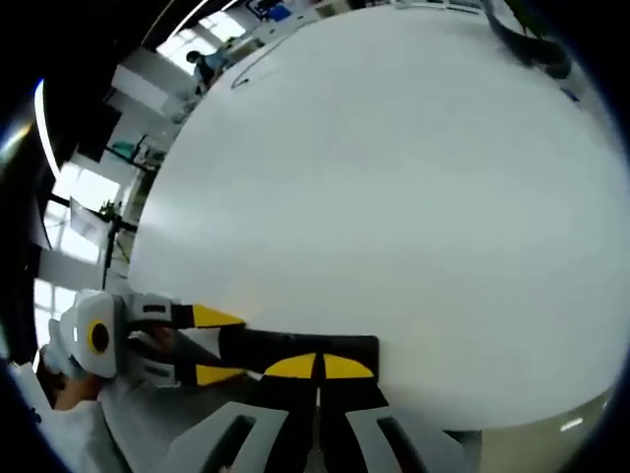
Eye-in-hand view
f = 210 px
Along the camera's viewing axis, the remote at (295, 347) is 12.5 cm out.
A string stretched from the remote at (295, 347) to the point at (160, 236) would measure 42.7 cm.
The 3D distance between the point at (222, 164) and the point at (265, 138) comes to 9.2 cm.
Weighing the point at (222, 164) against the point at (412, 291) for camera distance, the nearer is the point at (412, 291).
